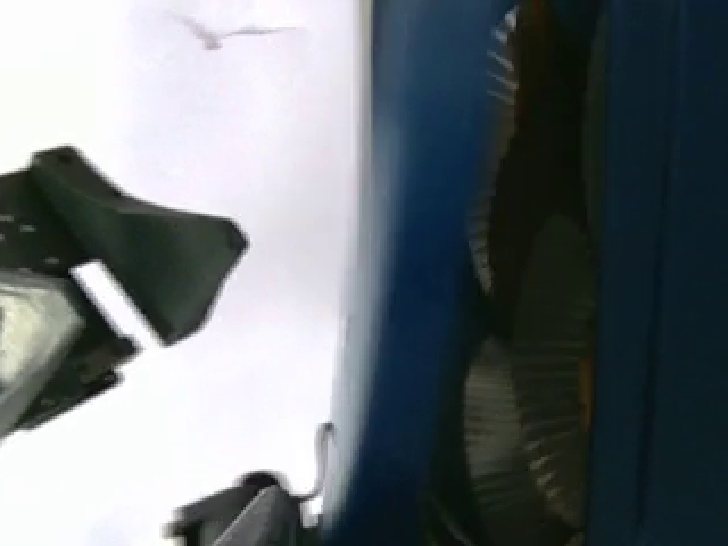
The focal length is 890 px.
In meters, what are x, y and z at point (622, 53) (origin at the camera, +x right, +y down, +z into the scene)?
(0.032, -0.027, 0.114)

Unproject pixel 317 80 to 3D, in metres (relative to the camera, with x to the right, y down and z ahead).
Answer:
(-0.040, -0.163, 0.794)

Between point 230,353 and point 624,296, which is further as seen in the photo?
point 230,353

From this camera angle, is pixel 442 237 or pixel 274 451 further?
pixel 274 451

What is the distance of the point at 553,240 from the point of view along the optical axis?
0.793 feet

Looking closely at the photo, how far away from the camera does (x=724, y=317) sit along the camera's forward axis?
0.120 meters

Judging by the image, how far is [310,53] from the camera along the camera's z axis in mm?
786

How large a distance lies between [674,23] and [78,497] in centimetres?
89.2

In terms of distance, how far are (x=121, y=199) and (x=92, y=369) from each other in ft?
0.232

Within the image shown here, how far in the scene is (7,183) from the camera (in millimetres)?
383

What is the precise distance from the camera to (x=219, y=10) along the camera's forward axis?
765 mm

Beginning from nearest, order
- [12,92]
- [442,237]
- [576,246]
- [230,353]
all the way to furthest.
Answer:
[442,237], [576,246], [12,92], [230,353]

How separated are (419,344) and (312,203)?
2.399 feet

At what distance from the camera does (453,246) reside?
103 millimetres

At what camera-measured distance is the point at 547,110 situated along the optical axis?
239 mm

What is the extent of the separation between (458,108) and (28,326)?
0.715ft

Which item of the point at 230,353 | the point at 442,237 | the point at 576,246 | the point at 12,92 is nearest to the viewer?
the point at 442,237

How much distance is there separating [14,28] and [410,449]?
0.735 m

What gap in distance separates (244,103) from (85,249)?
43.8 cm

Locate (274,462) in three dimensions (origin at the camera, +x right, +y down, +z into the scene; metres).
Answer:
(-0.094, 0.199, 0.917)

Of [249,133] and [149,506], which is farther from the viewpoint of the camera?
[149,506]

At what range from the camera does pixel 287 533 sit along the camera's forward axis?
0.129 metres

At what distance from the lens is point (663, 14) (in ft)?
0.371
